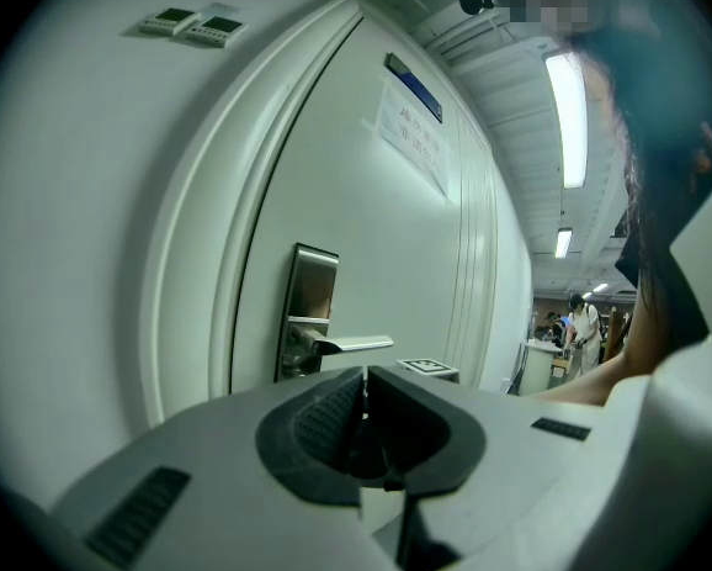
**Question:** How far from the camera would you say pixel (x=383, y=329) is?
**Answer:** 370 mm

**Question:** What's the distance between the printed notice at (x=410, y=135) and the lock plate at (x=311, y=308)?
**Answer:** 507 mm

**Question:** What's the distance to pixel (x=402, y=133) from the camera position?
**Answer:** 384 mm

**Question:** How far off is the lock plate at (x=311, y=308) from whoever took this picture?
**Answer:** 264 mm

